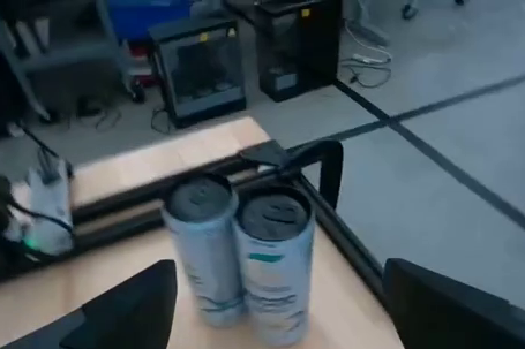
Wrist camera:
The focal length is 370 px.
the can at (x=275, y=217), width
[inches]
Around 2.0 in
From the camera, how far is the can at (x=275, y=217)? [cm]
Around 25.7 cm
